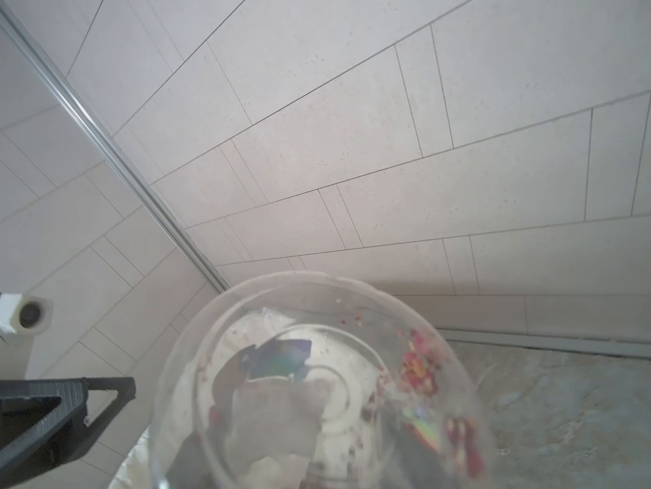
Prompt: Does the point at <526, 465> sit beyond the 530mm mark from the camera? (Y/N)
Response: N

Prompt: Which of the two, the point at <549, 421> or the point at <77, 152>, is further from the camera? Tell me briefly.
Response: That's the point at <77, 152>.

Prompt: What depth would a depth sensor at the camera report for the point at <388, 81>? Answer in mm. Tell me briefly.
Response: Close to 344mm.

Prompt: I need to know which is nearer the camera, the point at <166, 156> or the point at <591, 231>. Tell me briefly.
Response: The point at <591, 231> is in front.

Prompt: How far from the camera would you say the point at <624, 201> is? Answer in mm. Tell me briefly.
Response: 340mm from the camera.

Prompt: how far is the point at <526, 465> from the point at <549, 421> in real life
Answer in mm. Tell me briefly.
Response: It comes to 64mm.

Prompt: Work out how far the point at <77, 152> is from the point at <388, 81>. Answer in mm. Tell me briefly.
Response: Close to 656mm.

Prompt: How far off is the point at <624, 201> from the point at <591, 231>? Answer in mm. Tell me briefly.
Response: Estimated: 42mm.

